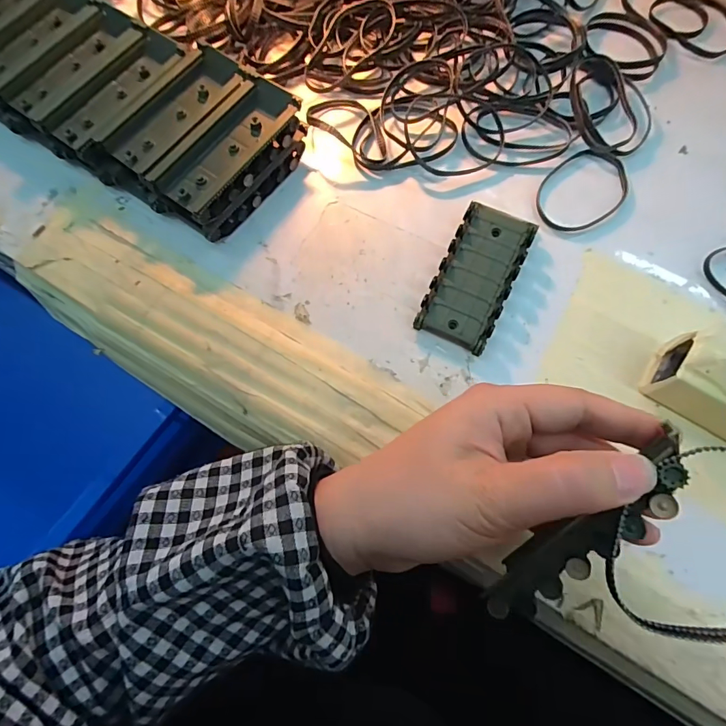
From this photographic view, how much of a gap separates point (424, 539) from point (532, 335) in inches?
5.87

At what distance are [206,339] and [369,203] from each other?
136 millimetres

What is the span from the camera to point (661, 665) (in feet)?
0.660

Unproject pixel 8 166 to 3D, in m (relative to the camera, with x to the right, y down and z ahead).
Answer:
(-0.242, -0.134, 0.296)

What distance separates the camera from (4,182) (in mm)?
293

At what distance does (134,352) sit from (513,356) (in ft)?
0.734

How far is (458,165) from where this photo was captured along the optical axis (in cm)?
29.1

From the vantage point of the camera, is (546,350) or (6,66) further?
(6,66)

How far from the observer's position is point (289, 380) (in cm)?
24.2

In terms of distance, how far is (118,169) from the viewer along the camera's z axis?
10.88 inches

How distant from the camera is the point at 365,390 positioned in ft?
0.792

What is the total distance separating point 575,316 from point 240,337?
0.648 ft

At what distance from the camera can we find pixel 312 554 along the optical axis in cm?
15.7

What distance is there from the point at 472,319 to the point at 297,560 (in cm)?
15.8

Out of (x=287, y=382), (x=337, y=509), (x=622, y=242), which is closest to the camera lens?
(x=337, y=509)

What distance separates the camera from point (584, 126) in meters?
0.285

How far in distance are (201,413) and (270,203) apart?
143 mm

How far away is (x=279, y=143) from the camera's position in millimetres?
274

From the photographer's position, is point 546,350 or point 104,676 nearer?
point 104,676

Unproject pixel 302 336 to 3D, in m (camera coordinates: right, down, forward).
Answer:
(-0.035, -0.016, 0.255)

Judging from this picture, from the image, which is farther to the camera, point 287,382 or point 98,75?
point 98,75

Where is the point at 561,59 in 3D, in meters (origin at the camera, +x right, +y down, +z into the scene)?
(0.138, -0.211, 0.301)

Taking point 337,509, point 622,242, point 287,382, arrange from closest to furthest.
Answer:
point 337,509
point 287,382
point 622,242
